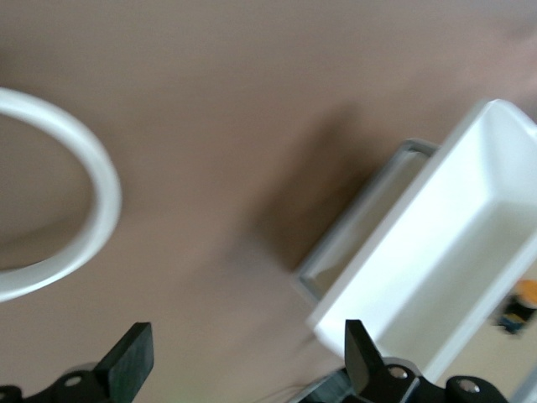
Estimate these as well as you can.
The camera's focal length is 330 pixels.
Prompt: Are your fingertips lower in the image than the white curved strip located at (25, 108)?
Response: yes

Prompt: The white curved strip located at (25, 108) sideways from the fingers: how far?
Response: 15.3 centimetres to the left

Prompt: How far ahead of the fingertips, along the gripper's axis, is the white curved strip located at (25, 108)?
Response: about 6.0 centimetres

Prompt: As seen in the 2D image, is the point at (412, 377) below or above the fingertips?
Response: below

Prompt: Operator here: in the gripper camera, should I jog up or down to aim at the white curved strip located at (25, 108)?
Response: up

